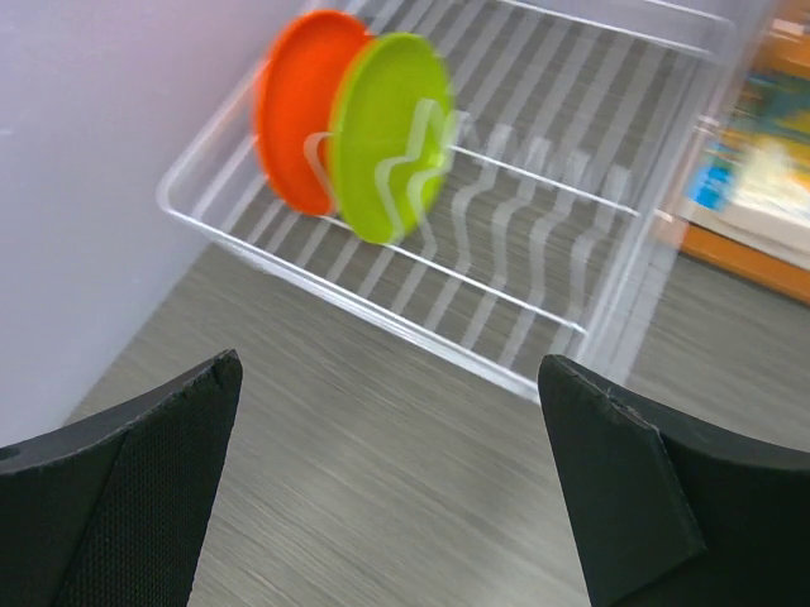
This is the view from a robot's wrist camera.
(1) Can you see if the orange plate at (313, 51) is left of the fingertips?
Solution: Yes.
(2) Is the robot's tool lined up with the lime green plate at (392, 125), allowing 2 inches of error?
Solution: No.
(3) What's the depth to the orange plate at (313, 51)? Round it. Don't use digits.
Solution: Fourteen inches.
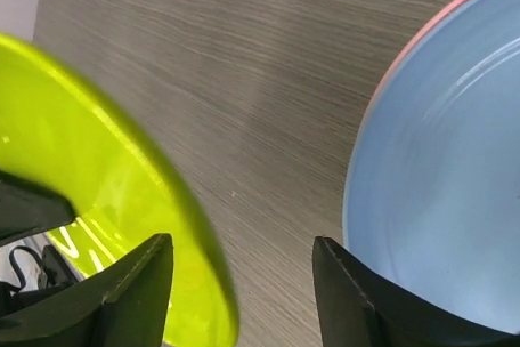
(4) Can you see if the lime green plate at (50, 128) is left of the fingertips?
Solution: Yes.
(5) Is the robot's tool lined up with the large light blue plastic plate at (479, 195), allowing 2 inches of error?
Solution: No.
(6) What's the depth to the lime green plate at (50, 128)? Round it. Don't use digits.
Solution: Seven inches.
